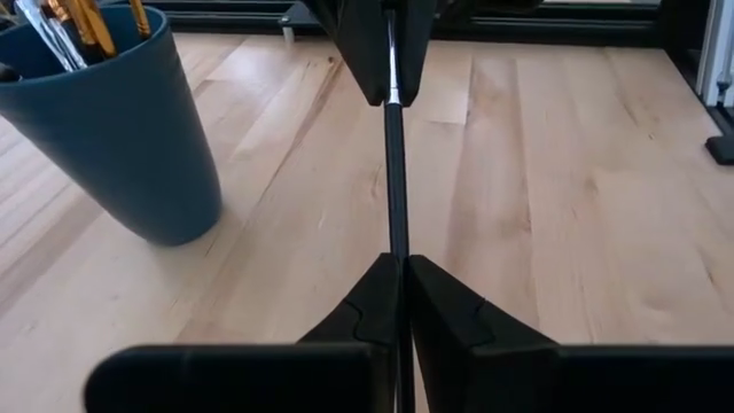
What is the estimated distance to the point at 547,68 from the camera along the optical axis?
38.4 cm

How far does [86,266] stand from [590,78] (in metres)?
0.456

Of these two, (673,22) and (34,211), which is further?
(673,22)

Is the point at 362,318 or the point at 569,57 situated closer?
the point at 362,318

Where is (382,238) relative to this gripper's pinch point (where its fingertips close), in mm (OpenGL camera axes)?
(-2, 1, -132)

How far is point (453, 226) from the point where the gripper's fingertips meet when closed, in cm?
14.4

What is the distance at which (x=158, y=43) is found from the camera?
0.566 feet

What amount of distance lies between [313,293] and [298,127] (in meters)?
0.172

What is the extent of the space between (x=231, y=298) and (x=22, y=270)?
0.488 feet

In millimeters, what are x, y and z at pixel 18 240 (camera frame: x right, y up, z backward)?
(-247, -22, -259)

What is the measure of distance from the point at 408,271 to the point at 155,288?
7.61 inches

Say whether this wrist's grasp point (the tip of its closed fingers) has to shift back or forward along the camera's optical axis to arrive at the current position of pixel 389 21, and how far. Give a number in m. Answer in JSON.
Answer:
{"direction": "forward", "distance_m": 0.024}

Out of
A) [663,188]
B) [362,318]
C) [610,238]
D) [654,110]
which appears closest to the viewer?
[362,318]

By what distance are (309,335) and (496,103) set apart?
33.0 centimetres

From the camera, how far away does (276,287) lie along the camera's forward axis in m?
0.221

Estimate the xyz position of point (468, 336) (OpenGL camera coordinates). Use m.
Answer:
(0.016, -0.021, -0.061)

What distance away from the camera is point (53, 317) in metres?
0.215

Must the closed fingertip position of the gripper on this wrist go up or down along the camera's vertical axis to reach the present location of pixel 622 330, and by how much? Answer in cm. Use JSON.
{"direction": "down", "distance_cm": 4.4}

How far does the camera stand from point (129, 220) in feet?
0.713

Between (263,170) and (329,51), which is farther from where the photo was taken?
(329,51)

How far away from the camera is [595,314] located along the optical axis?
7.81 inches

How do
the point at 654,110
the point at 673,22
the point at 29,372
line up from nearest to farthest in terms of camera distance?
the point at 29,372 < the point at 654,110 < the point at 673,22

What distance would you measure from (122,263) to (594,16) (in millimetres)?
533

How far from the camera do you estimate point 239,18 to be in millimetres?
482

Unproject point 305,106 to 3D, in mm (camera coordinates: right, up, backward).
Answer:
(-62, 100, -358)

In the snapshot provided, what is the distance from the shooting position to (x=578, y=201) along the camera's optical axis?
0.838 feet

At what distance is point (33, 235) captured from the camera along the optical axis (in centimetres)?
26.1
